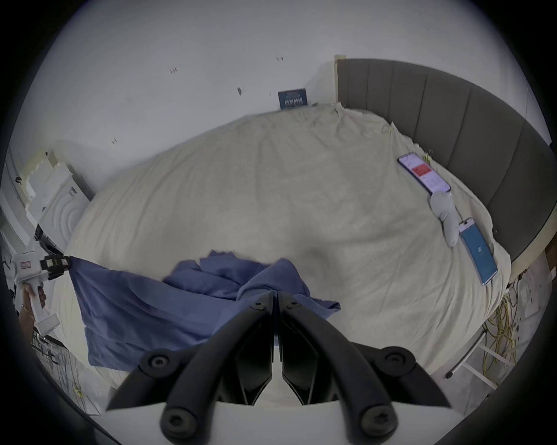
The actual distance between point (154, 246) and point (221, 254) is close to 206 millimeters.
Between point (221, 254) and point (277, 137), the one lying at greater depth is point (277, 137).
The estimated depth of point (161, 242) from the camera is 328 millimeters.
